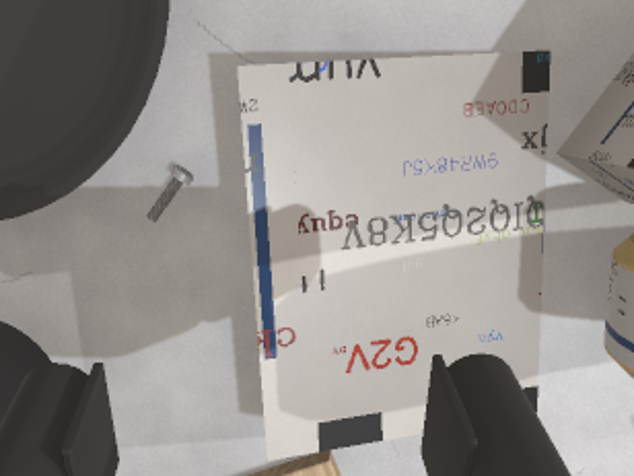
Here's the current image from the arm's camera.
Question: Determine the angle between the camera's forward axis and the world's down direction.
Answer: 11°.

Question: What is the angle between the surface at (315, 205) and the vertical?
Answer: 72°.

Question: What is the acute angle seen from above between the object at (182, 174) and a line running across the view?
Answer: 52°.

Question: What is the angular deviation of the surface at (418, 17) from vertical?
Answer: 90°.

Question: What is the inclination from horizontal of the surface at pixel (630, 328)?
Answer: 82°.

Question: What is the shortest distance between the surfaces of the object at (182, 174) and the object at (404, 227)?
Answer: 21 mm.

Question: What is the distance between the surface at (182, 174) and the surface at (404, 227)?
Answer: 73 mm.

